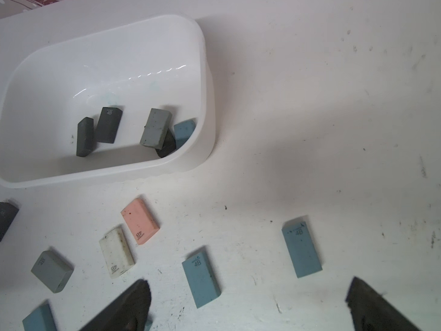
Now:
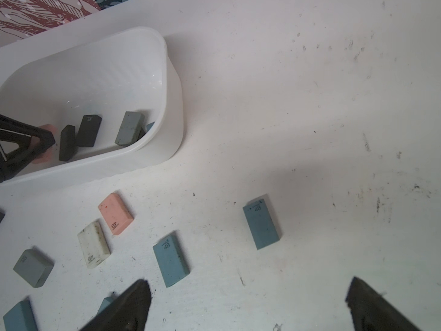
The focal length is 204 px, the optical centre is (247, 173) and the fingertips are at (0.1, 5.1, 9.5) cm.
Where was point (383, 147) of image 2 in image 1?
out of view
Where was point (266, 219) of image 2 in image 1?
[308, 245]
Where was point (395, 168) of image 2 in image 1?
out of view
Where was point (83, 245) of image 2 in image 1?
[106, 253]
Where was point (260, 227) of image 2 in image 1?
[301, 253]
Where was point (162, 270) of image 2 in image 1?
[192, 288]
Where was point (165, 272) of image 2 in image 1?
[196, 291]
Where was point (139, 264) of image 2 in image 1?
[165, 278]
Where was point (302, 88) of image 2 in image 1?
[351, 97]
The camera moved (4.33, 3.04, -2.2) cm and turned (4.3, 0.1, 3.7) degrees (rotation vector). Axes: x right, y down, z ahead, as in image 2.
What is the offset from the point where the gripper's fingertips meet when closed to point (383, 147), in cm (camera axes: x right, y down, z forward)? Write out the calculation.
In image 1: out of view, so can't triangulate
Estimated depth ≈ 22.2 cm
Right of the camera ≈ 14.8 cm
Down from the camera ≈ -2.6 cm
Offset = (right, down, depth) - fingertips = (14.8, -2.6, 22.2) - (0.1, 5.1, 9.5) = (14.7, -7.7, 12.7) cm
If I closed now, would that point be between the fingertips? no
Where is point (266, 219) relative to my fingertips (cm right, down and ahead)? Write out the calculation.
In image 1: (308, 245)
Lens distortion: small
Corrected for the turn = (308, 245) rotated by (-4.3, -0.1, -3.7) degrees = (315, 258)
Parallax in x = 315 - 266 = 49 px
Pixels from centre = 315 - 247 = 68 px
Depth = (focal length × move right - pixels from centre × move ahead) / parallax = (204 × 4.33 - 68 × (-2.2)) / 49 = (883.32 - (-149.6)) / 49 = 1032.92 / 49 = 21.1 cm
Right of the camera ≈ 2.0 cm
Down from the camera ≈ 4.4 cm
Offset = (right, down, depth) - fingertips = (2.0, 4.4, 21.1) - (0.1, 5.1, 9.5) = (1.9, -0.7, 11.6) cm
If I closed now, would that point be between the fingertips? no
